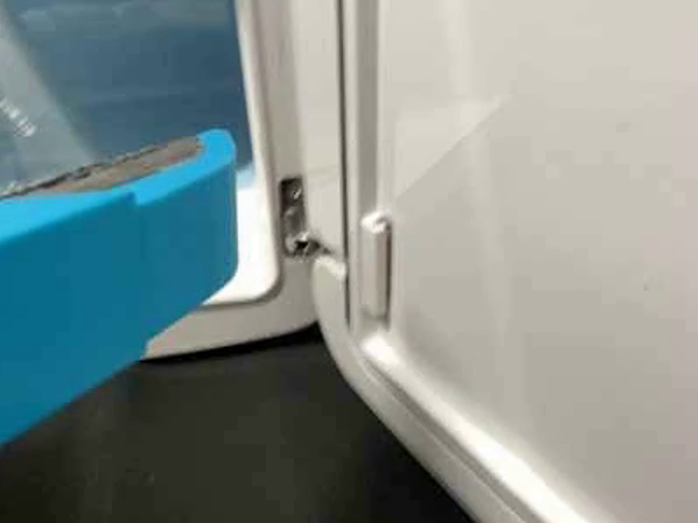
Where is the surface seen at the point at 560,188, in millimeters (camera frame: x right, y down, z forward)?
(51, -17, 187)

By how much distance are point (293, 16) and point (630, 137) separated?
133mm

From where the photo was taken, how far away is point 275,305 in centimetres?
35.1

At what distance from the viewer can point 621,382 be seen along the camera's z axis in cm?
18.7

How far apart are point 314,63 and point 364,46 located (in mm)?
31

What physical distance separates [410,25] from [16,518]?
9.00 inches

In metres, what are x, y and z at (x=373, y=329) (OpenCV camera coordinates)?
(0.009, 0.026, 0.290)

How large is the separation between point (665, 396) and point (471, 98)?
0.088 metres

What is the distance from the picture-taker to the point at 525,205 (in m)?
0.199

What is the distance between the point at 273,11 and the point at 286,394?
0.164m

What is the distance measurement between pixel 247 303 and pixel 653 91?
0.742ft

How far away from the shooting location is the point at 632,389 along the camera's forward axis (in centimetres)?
18.5

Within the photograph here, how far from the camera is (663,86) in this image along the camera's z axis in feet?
0.508

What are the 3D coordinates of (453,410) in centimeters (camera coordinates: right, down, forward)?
(3.5, 5.0, 25.7)

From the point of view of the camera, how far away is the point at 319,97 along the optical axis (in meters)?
0.259

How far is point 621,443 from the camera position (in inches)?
7.59

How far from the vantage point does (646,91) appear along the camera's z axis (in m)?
0.158

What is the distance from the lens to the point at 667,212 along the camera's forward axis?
6.39 inches
